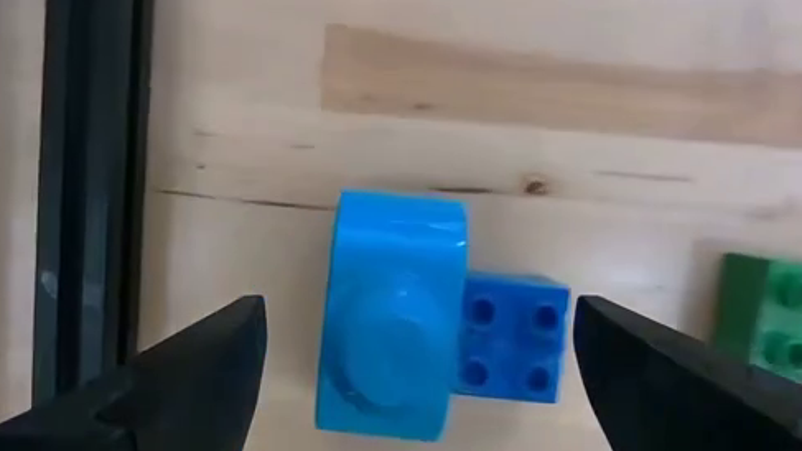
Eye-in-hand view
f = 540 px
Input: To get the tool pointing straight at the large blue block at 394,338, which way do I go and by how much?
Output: Correction is 0.6 cm left and 0.6 cm down.
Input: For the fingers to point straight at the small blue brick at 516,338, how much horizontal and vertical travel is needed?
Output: The move is 2.6 cm right and 1.9 cm down.
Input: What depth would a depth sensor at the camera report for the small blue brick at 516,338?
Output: It's 14.1 cm away.
